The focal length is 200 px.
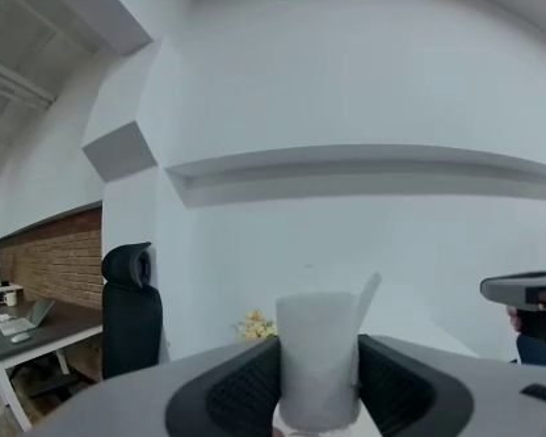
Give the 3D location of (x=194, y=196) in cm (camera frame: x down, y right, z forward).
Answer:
(-10.9, -37.3, 94.7)

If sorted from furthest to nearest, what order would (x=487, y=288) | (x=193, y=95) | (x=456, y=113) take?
(x=193, y=95) → (x=456, y=113) → (x=487, y=288)

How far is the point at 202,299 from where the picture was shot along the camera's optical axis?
0.876 meters

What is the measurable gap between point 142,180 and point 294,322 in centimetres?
94.4

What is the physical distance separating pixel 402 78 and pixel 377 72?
0.347ft

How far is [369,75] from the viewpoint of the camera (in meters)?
0.658

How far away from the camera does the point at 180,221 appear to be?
90.0 centimetres

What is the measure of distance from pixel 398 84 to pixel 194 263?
1.166 metres

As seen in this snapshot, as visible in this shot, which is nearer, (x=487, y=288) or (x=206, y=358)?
(x=206, y=358)

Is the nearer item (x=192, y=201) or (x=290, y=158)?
(x=290, y=158)

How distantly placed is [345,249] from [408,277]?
0.301 meters

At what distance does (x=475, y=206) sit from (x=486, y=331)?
638 mm

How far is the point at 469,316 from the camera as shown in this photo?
568 mm

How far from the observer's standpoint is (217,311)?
2.796 ft

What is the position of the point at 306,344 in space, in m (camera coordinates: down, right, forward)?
(0.064, 0.015, 0.088)

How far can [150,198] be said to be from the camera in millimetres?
784

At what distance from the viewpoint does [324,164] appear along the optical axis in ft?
2.685

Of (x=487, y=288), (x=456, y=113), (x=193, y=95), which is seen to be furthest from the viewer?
(x=193, y=95)

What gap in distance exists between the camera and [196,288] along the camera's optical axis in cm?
89.1

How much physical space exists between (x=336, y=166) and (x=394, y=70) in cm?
48.9

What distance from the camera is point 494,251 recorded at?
0.574 m

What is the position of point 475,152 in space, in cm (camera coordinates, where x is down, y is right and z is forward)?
(-30.1, 79.7, 54.0)

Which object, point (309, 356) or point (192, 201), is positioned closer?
point (309, 356)
